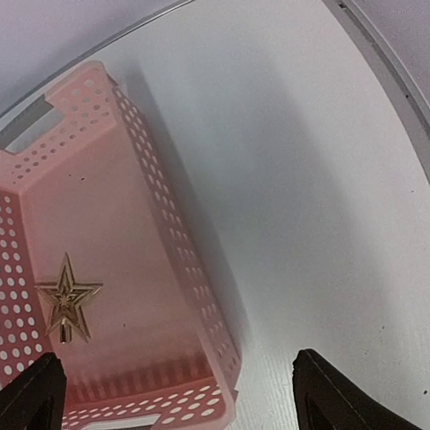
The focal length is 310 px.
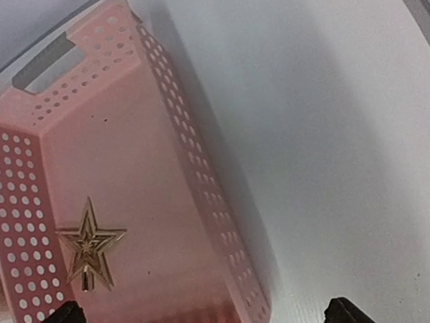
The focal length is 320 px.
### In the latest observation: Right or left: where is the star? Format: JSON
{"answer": "left"}

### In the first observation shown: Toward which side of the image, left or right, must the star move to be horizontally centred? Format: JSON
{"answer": "right"}

